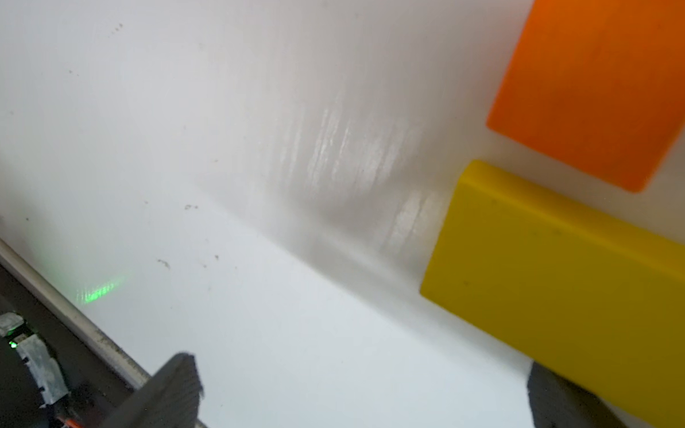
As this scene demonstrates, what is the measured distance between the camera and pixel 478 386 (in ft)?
0.351

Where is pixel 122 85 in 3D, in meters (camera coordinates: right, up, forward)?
(-0.074, 0.041, 0.129)

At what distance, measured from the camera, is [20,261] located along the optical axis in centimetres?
23.4

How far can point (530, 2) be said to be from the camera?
0.068 meters

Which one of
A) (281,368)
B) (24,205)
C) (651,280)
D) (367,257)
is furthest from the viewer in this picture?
(24,205)

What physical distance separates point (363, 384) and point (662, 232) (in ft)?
0.289

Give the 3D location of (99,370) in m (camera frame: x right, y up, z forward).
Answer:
(-0.123, -0.072, 0.210)

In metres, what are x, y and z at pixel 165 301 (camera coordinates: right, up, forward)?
(-0.070, -0.032, 0.162)

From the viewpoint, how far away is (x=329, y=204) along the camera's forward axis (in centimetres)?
10.8

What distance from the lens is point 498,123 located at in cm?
7.0

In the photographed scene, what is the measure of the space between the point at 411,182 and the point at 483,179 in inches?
0.83

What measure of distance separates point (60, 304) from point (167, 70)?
16.7 cm

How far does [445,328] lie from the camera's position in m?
0.105

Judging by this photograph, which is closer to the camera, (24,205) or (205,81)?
(205,81)

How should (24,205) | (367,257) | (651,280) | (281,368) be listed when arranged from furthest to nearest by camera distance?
(24,205) → (281,368) → (367,257) → (651,280)

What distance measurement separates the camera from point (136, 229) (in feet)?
0.503

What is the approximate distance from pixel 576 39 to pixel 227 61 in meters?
0.085

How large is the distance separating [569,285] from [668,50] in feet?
0.133

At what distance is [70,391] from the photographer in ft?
0.743

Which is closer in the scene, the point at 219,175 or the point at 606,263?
the point at 606,263

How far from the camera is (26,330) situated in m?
0.226

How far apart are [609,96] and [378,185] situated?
0.173 ft

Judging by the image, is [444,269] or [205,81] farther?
[205,81]
